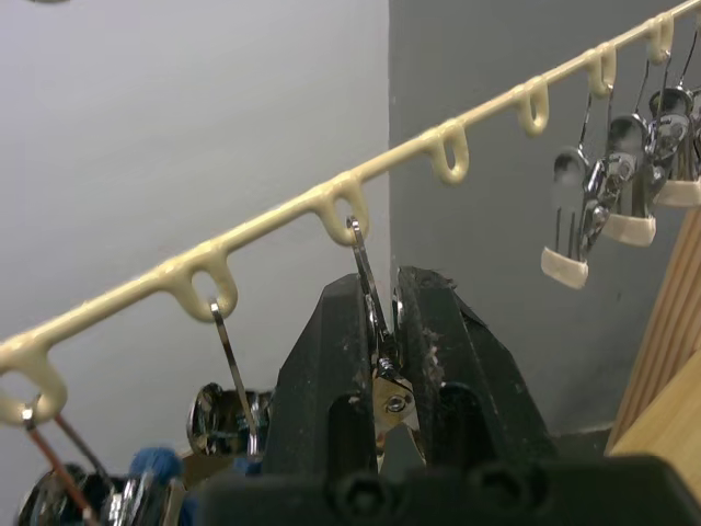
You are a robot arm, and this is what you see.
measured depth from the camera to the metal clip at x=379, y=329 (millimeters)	94
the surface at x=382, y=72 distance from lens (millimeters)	889
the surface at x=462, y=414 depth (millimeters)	66
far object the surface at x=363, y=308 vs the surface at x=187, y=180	surface at x=187, y=180
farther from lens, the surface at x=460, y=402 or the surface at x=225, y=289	surface at x=225, y=289
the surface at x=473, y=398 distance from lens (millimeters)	64
